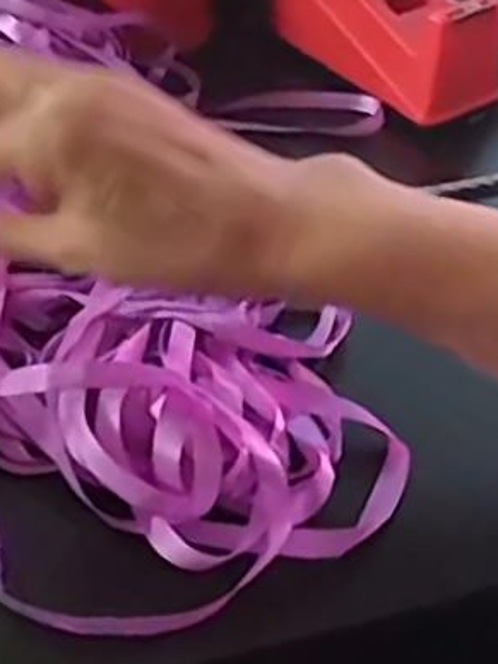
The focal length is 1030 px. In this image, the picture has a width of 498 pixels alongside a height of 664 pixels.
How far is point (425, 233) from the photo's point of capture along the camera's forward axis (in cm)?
32.5

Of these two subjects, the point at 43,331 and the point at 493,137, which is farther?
the point at 493,137

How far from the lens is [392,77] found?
22.87 inches

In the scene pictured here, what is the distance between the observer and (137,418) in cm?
36.8

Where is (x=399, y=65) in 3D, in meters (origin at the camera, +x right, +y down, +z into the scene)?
(0.084, -0.150, 0.575)

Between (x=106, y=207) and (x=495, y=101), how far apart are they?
1.120 feet

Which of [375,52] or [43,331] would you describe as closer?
[43,331]

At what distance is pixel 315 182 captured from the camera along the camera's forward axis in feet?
1.093

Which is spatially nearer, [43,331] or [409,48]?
[43,331]

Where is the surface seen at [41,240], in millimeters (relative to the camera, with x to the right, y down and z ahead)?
(-70, -31, 344)

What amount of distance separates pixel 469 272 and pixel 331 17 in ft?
1.067

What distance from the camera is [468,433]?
0.473 meters

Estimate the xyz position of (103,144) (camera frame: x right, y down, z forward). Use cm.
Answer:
(-4.6, -5.9, 31.9)

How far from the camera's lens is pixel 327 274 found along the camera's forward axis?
32.6 centimetres

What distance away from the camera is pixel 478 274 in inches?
12.85

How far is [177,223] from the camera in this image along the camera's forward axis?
320 millimetres

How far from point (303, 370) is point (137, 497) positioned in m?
0.103

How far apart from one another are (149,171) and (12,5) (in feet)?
0.957

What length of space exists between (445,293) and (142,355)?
136 millimetres

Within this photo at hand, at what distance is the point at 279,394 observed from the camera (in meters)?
0.413

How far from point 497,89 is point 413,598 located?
28.8 centimetres
